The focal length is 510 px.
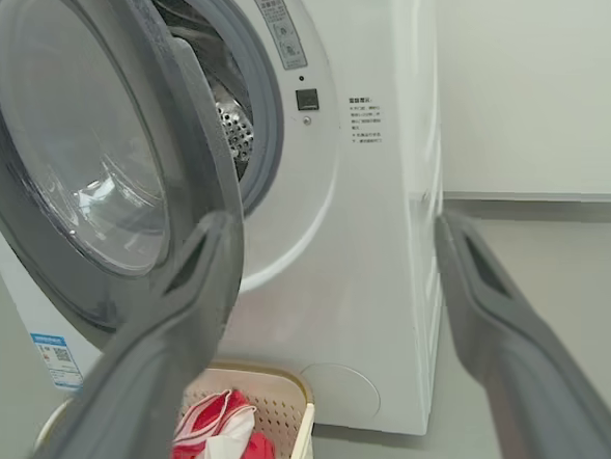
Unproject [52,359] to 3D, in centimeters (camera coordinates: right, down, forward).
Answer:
(-40.0, 20.5, 80.8)

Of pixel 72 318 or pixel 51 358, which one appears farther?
pixel 51 358

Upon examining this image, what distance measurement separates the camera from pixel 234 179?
13.77 inches

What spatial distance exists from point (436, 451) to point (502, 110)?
0.680 meters

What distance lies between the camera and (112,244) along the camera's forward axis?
0.573m

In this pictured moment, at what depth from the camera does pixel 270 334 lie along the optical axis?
635 mm

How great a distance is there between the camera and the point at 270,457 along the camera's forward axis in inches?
22.03

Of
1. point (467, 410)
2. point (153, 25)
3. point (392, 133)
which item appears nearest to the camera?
point (153, 25)

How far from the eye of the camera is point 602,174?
1020 mm

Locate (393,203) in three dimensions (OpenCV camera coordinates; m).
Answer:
(0.089, -0.027, 0.515)

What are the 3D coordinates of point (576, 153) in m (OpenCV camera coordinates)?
(0.547, -0.154, 1.015)

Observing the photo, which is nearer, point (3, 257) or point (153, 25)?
point (153, 25)

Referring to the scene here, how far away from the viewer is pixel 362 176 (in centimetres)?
51.0

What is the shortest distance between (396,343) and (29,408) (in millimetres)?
651

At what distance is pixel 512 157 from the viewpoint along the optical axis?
1.062 meters

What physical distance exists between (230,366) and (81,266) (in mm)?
219

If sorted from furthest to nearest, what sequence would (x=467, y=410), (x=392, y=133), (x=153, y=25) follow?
(x=467, y=410) → (x=392, y=133) → (x=153, y=25)

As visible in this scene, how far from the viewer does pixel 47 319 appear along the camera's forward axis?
2.502 ft

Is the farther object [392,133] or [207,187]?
[392,133]

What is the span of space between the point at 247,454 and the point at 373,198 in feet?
1.007

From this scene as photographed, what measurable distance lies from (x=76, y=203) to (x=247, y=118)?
225mm

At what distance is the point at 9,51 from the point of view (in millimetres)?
504

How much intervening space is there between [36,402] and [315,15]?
0.797 metres
